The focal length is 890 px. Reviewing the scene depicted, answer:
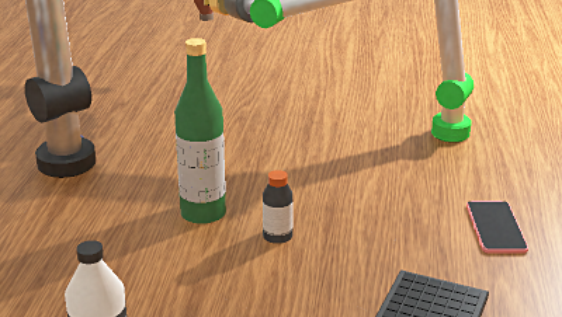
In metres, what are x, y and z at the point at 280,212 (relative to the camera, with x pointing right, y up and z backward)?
(-0.001, -0.083, -1.377)

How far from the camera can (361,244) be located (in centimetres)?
140.2

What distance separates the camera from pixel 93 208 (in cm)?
149.6

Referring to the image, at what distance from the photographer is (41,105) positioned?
152.6cm

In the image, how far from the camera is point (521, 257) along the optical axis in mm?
1373

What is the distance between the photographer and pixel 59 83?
152.5 cm

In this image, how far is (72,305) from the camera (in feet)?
3.39

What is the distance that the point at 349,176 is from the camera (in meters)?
1.60

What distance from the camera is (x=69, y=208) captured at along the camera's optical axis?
58.89 inches

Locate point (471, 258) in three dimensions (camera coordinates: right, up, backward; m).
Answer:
(0.290, -0.153, -1.370)

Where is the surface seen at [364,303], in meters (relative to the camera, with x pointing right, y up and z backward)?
(0.118, -0.206, -1.270)

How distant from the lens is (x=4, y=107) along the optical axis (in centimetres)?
185.1
